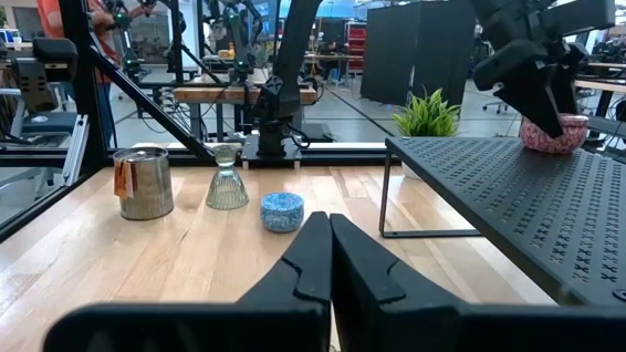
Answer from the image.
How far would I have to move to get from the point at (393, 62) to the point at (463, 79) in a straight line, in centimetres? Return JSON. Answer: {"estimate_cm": 86.0}
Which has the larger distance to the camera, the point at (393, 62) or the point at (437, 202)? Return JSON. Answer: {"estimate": "point at (393, 62)"}
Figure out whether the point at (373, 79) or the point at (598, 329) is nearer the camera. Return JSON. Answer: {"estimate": "point at (598, 329)"}
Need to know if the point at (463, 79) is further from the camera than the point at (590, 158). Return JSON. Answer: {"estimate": true}
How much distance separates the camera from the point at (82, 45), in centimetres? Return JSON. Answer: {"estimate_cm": 63.4}
